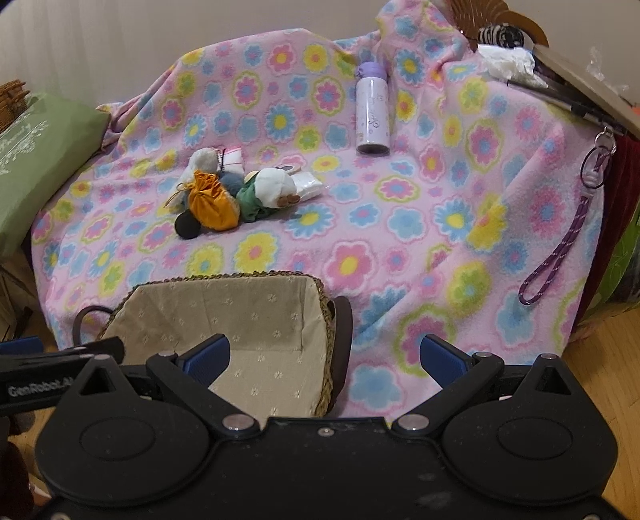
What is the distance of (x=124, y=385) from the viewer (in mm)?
60

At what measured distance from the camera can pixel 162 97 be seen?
495mm

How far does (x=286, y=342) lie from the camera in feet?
1.097

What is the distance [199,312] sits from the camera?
0.321 meters

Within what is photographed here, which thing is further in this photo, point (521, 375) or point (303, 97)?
point (303, 97)

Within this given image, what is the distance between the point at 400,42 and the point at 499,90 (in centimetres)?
26.9

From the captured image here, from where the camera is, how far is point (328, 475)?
1.66 inches

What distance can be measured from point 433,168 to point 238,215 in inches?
11.75

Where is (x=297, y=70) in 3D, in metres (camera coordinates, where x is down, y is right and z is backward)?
(-0.381, -0.061, -0.493)

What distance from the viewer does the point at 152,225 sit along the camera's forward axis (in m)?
0.417

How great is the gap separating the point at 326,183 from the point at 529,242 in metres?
0.314

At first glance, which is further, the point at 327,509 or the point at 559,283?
the point at 559,283

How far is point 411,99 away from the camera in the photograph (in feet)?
1.575

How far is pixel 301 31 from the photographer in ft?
1.497

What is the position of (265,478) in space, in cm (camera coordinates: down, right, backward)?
(3.6, -1.1, -4.1)

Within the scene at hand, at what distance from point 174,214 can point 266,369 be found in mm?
296

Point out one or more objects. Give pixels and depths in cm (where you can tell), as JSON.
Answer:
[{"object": "small white packet", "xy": [308, 184], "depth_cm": 40.7}, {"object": "purple cord", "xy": [560, 248]}]

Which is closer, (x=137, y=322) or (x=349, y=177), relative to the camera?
(x=137, y=322)
